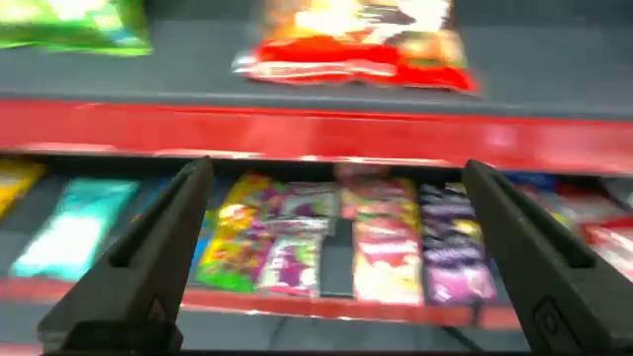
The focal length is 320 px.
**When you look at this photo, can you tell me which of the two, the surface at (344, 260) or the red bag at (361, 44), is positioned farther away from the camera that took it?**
The surface at (344, 260)

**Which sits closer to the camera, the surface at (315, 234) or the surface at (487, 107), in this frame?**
The surface at (487, 107)

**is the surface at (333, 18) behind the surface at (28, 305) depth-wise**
No

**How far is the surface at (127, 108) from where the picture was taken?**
246mm

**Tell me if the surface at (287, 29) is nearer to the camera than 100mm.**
No

